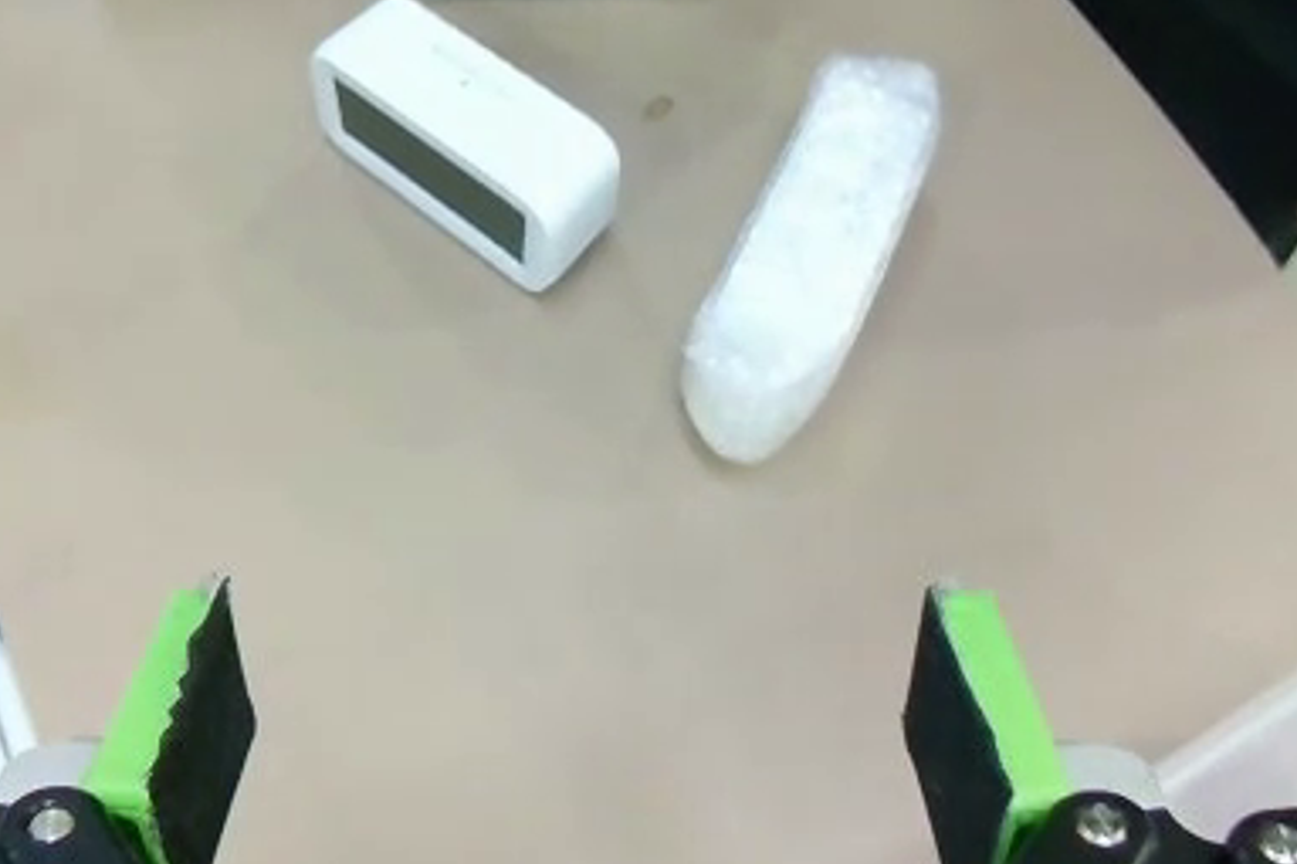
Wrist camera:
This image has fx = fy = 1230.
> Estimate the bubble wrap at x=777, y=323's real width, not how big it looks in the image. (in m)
0.054
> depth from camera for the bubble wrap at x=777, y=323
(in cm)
42.9
